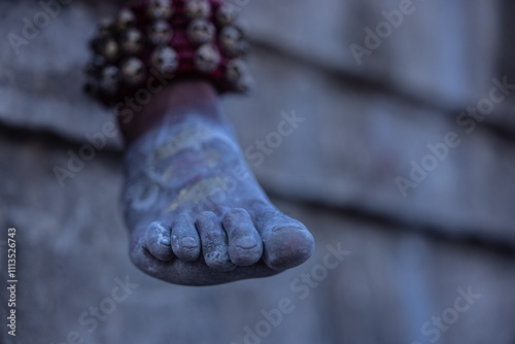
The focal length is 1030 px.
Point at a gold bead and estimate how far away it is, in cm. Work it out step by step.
Pixel: (239, 76)
Edges: (231, 61), (247, 92)
Size in the image = √((247 − 231)² + (92 − 61)²) = 35 px
True size ≈ 1.4 cm
Depth = focal length × true size ÷ size in the image = 1030 × 1.4 ÷ 35 = 41.2 cm
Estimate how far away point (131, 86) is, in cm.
39.5
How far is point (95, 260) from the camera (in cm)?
46.8
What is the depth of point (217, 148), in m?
0.38
